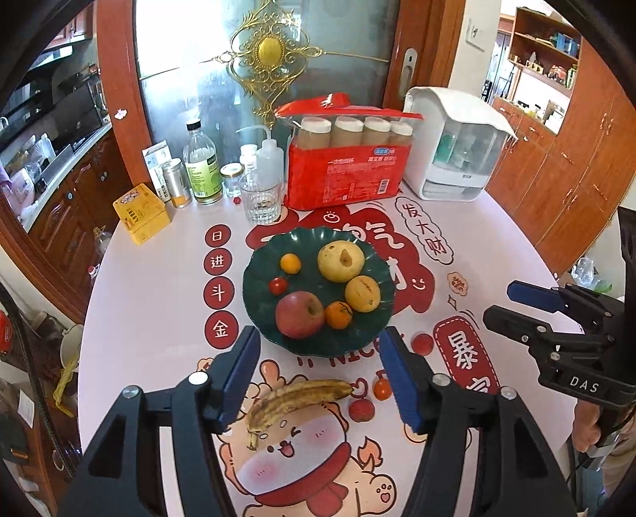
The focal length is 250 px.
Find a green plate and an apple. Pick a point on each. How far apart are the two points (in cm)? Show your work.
Green plate: at (305, 243), depth ≈ 43.9 cm
Apple: at (299, 311), depth ≈ 30.8 cm
Offset in the image plane ≈ 10.1 cm
Depth offset = 43.9 − 30.8 = 13.1 cm
Straight-line distance = √(offset in the image plane² + depth offset²) = √(10.1² + 13.1²) = 16.5 cm
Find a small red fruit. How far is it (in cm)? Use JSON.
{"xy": [361, 410], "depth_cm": 26.4}
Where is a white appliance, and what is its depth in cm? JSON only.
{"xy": [460, 138], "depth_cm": 45.1}
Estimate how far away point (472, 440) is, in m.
0.249
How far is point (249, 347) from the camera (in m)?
0.104
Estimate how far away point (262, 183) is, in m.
0.500
